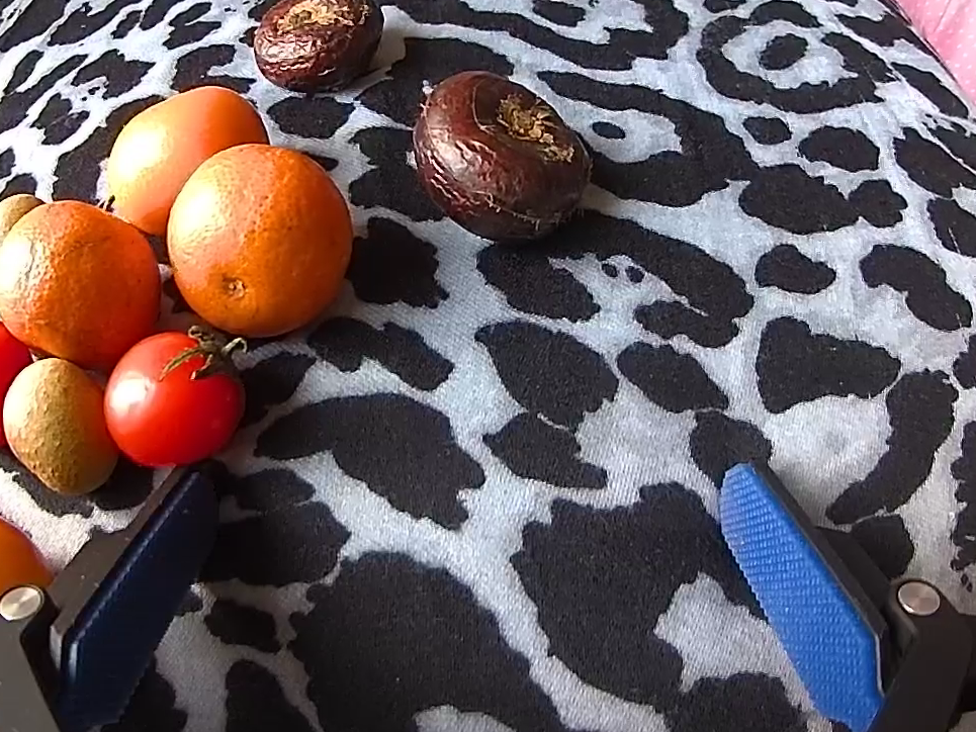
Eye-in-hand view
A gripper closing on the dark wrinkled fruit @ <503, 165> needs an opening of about 4.1 centimetres.
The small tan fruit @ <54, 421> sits 9.9 centimetres from the camera.
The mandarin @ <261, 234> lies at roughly 11.1 centimetres from the camera.
